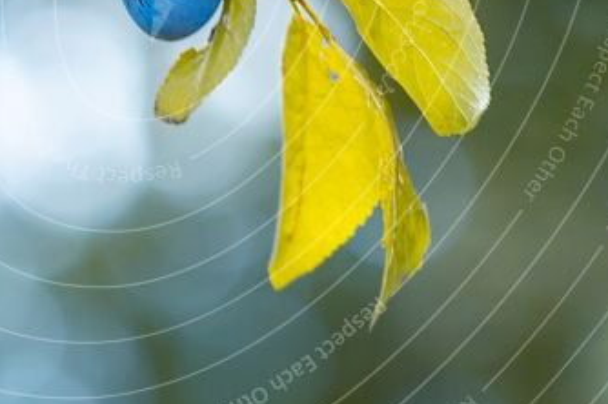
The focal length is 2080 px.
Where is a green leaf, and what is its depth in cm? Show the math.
Location: (328, 153)
Endpoints: (317, 266), (332, 44)
Size in pixels = √((332 − 317)² + (266 − 44)²) = 223 px
Real size ≈ 5.5 cm
Distance = focal length × real size ÷ size in pixels = 2080 × 5.5 ÷ 223 = 51.3 cm
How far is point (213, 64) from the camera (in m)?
0.514
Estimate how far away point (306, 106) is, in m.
0.513
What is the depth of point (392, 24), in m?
0.505
